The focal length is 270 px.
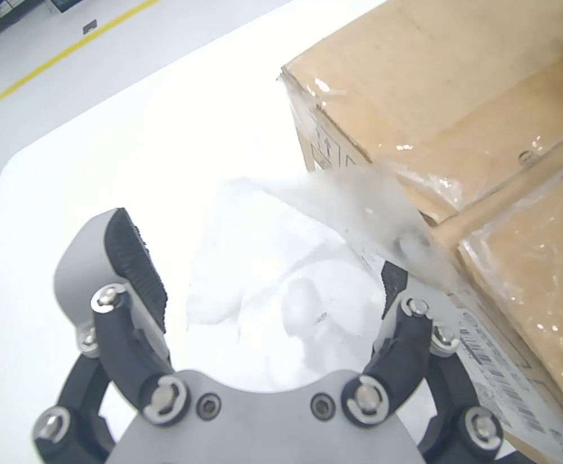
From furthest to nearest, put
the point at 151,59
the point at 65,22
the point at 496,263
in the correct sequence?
the point at 65,22
the point at 151,59
the point at 496,263

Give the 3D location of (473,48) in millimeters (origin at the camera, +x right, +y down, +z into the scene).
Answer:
(94, -89, 123)

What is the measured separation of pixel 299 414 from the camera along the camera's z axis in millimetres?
60

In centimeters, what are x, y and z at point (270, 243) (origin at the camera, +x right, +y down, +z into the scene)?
(-1.2, 1.2, 29.0)

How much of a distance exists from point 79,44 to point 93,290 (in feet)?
7.709

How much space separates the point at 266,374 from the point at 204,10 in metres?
1.869

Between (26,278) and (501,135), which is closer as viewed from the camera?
(501,135)

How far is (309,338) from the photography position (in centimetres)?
25.5

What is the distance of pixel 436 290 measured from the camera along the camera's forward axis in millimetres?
98

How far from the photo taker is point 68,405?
0.226 ft

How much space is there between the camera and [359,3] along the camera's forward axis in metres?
0.368

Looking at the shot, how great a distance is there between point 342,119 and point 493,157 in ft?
0.211

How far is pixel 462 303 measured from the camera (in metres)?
0.112

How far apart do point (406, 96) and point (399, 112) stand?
0.010 metres

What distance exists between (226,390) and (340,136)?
114 millimetres

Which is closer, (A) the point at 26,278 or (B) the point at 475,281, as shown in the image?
(B) the point at 475,281

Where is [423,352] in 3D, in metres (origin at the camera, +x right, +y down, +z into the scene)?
(0.040, 0.034, 0.078)

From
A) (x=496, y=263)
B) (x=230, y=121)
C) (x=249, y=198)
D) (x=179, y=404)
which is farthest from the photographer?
(x=230, y=121)

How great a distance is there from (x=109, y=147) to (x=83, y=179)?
61 mm

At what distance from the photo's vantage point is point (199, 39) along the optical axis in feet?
4.405

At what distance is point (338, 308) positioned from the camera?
0.843 ft

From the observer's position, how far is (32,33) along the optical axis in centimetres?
179.1

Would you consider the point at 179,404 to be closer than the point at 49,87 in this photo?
Yes
